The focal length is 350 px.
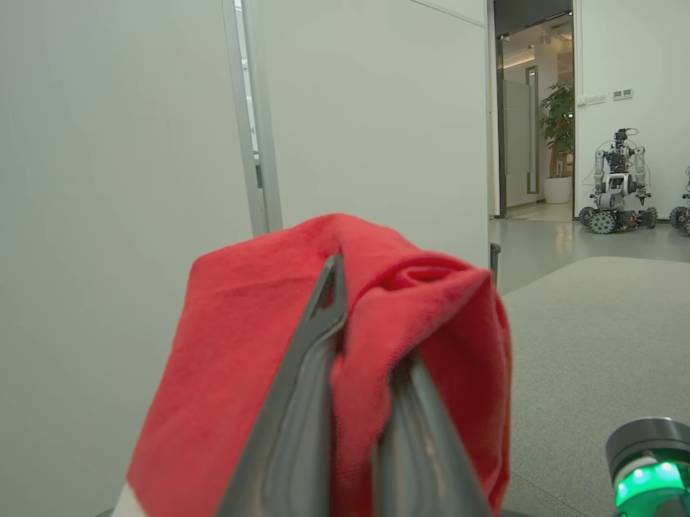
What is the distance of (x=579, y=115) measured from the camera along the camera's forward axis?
11.535ft

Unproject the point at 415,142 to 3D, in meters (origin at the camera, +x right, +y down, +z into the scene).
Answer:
(0.227, -0.377, 1.127)

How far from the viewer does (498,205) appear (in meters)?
4.425

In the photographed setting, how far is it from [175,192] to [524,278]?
230.9 centimetres

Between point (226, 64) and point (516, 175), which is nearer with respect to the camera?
point (226, 64)

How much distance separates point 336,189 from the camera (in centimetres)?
95.6

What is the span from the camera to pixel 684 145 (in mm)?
2916

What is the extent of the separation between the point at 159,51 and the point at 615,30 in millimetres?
4184

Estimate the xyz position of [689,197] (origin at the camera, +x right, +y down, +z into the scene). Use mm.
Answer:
(2892, -514, 2840)

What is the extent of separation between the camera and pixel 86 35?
578 mm

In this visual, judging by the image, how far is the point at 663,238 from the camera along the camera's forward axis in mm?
2871

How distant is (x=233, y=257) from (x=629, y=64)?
14.378 feet

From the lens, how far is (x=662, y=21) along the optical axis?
9.330ft

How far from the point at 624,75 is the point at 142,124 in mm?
4175

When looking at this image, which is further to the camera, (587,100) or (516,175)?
(516,175)

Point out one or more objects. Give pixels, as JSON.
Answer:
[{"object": "held cloth", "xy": [241, 345]}]

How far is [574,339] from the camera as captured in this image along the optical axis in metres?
0.614

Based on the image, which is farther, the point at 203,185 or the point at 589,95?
the point at 589,95
